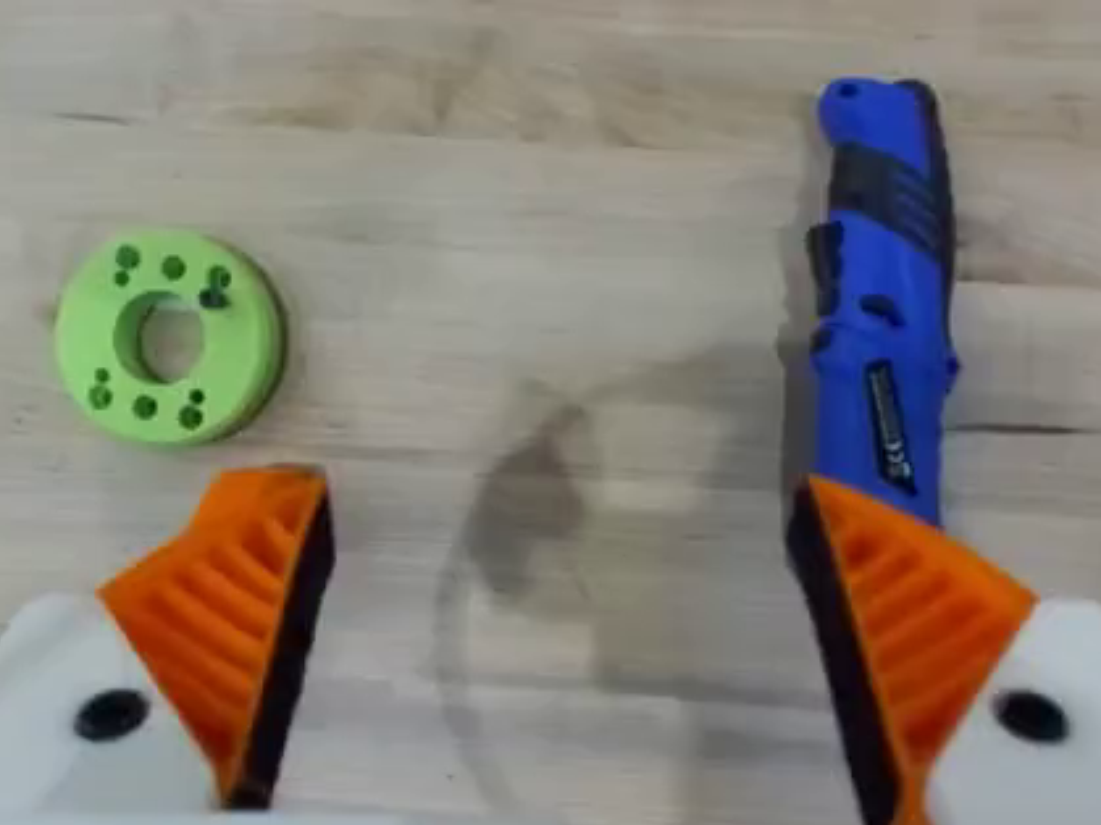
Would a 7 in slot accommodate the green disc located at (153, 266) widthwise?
Yes
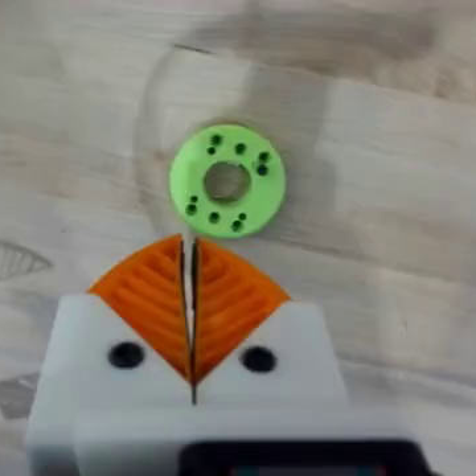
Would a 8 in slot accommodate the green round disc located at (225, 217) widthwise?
Yes
